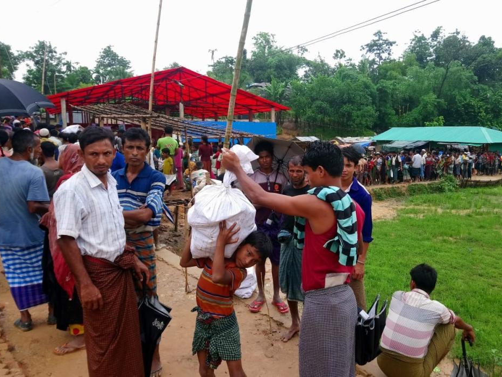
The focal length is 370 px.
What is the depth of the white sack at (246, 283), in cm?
458.2
